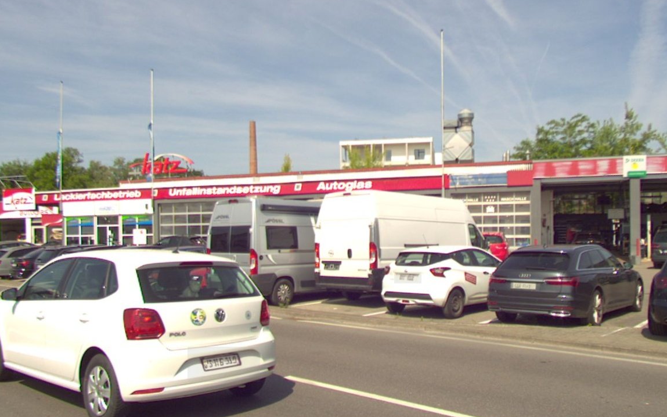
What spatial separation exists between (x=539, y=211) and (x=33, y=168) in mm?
58851

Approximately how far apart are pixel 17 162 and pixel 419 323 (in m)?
72.1

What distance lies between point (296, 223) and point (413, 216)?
119 inches

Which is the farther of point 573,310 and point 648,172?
point 648,172

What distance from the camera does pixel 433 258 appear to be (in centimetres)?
1320

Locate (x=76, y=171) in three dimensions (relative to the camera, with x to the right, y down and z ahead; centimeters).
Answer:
(-2984, -412, 6809)

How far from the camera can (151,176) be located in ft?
124

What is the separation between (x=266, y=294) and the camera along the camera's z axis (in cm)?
461

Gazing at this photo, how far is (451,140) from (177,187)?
20269 mm

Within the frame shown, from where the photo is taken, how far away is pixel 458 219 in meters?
16.3

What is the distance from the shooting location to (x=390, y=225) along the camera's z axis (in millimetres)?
13976

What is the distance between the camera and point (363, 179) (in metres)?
32.7

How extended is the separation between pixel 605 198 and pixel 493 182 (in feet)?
60.3

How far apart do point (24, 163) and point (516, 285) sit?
241 feet

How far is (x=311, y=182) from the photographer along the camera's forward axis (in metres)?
40.3

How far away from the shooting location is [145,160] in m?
45.4

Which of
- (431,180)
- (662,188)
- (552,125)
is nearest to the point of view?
(431,180)

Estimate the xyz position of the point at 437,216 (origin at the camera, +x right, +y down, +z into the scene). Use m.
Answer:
(2.78, 0.23, 15.47)

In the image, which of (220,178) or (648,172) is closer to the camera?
(648,172)

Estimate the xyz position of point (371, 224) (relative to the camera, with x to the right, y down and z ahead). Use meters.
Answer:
(0.89, 0.37, 13.54)

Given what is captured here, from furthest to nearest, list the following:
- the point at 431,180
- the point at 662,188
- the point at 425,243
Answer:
the point at 662,188 → the point at 431,180 → the point at 425,243

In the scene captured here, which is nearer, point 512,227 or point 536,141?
point 512,227

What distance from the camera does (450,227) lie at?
52.0 feet
